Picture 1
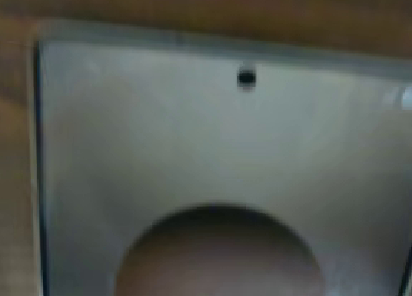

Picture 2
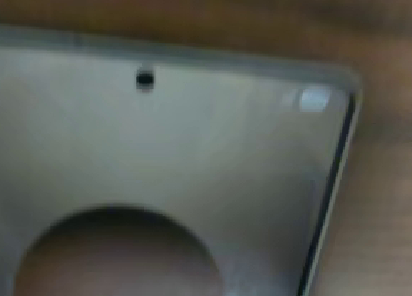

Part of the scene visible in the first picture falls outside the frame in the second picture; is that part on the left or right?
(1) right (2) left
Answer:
(2)
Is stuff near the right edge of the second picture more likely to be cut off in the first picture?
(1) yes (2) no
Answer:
(1)
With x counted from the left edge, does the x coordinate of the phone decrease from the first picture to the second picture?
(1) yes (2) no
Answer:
(1)
